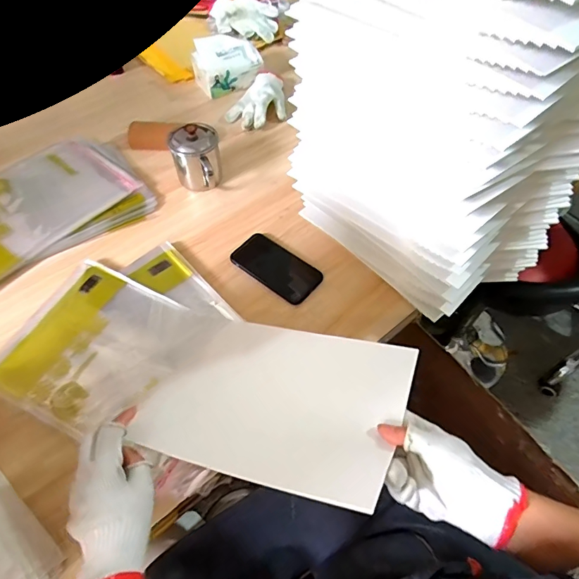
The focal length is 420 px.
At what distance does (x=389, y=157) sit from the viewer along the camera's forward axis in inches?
19.04

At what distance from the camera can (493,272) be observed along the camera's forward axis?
65.6 cm

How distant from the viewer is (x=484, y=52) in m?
0.318

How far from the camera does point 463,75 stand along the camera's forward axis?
350 mm

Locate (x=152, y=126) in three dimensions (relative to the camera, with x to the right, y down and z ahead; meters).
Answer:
(-0.279, -0.332, 0.854)

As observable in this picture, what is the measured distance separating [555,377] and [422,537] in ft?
3.772

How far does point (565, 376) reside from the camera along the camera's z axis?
4.534 ft

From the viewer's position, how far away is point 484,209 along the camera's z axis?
0.469 metres

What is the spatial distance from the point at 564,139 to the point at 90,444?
1.870 ft

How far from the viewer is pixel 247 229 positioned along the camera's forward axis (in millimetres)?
736

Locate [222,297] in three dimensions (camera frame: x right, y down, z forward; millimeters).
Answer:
(-106, 13, 666)

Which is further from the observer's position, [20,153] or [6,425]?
[20,153]

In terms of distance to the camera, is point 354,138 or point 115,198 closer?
point 354,138

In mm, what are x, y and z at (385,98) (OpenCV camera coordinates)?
(102, -202, 443)

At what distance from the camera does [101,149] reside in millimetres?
836

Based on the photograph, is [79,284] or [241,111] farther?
[241,111]

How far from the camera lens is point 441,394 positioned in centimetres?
95.7

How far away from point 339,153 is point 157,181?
40.2 cm

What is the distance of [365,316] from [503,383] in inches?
40.51

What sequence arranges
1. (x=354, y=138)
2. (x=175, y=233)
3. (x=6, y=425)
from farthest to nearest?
(x=175, y=233) > (x=6, y=425) > (x=354, y=138)

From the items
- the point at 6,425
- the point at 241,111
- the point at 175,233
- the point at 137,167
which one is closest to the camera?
the point at 6,425

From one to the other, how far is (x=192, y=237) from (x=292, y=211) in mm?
183

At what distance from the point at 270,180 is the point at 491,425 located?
0.702 meters
